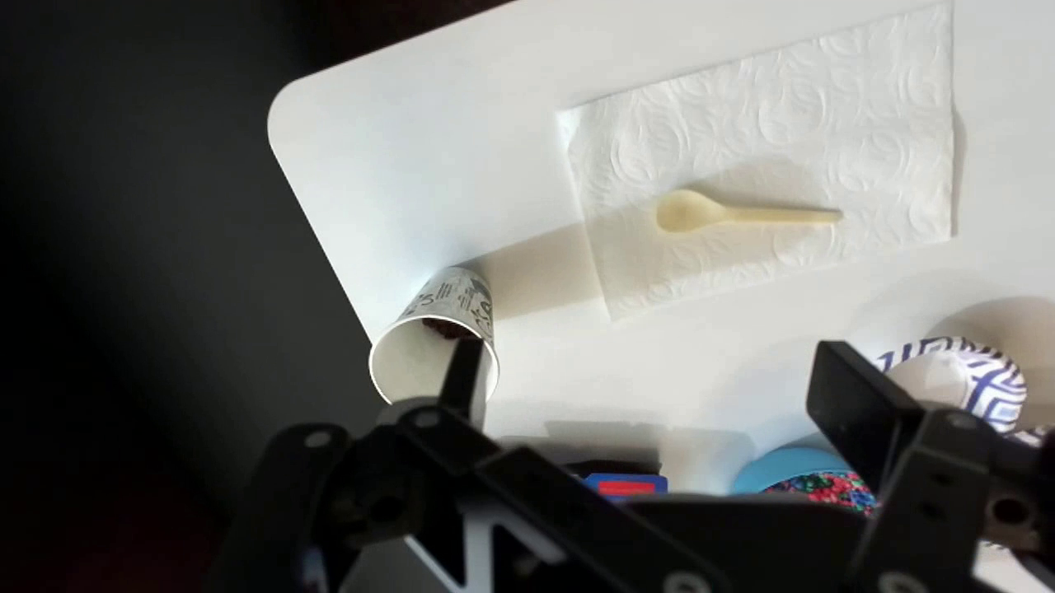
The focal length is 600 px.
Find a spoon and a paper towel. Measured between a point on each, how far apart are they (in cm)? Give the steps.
Spoon: pixel (686, 211), depth ≈ 47.5 cm
Paper towel: pixel (808, 126), depth ≈ 44.9 cm
Offset in the image plane ≈ 10.2 cm
Depth offset = 47.5 − 44.9 = 2.6 cm
Straight-line distance = √(offset in the image plane² + depth offset²) = √(10.2² + 2.6²) = 10.5 cm
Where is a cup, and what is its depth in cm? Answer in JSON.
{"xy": [448, 314], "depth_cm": 41.0}
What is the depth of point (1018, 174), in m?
0.458
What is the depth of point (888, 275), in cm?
49.7
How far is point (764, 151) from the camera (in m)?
0.458
